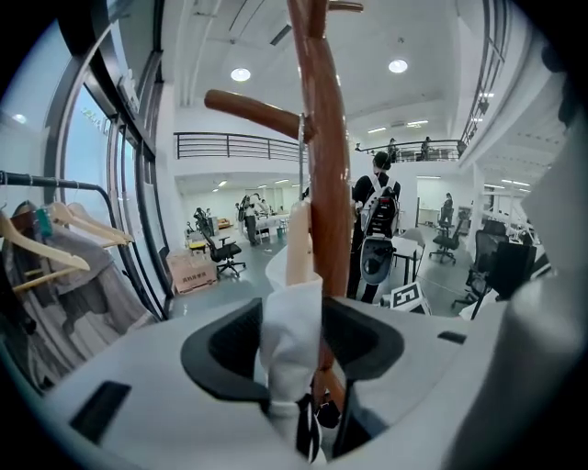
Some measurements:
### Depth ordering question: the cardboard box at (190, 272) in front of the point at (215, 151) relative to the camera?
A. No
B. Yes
B

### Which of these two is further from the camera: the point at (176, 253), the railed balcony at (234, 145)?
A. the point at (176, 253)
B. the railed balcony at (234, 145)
B

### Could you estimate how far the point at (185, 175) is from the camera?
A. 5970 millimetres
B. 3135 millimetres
B

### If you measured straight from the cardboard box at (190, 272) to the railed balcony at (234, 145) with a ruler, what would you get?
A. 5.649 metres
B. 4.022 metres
B

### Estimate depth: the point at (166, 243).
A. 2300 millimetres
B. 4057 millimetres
A

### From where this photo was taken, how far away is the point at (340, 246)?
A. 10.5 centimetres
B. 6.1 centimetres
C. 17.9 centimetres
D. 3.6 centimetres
A

